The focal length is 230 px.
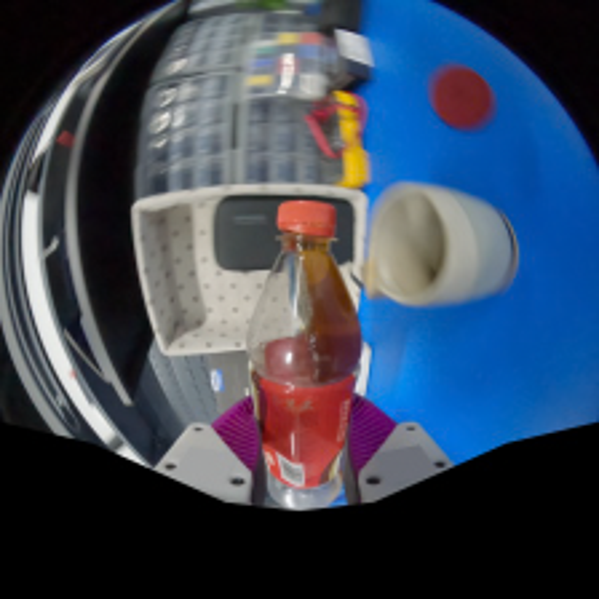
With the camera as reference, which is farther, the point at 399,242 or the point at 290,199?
the point at 290,199

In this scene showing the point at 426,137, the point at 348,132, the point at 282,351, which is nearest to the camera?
the point at 282,351

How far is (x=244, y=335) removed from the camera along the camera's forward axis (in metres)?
0.389

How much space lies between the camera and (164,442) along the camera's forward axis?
730 millimetres

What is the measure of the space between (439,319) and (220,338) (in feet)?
1.077

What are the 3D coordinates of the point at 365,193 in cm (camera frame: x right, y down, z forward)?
(10.1, -16.5, 33.4)

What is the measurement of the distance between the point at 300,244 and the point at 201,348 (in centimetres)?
31.7

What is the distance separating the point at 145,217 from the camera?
0.268 m

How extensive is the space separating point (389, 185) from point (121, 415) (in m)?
0.877

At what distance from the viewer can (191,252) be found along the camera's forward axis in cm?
35.9

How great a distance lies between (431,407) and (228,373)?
36.0cm

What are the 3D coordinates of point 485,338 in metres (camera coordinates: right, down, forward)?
(0.172, 0.037, 0.163)

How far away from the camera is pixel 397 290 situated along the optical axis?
151 millimetres

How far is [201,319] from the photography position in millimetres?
408

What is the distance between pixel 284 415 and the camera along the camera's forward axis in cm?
9.6

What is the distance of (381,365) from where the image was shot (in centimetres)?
35.0

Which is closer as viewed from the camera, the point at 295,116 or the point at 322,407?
the point at 322,407

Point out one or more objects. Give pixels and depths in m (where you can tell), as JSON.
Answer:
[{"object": "cream-coloured round cup", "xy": [437, 250], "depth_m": 0.164}, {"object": "white perforated plastic basket", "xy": [193, 271], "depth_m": 0.372}, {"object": "red round disc", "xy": [463, 100]}, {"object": "orange-red cap", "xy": [306, 220], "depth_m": 0.090}]
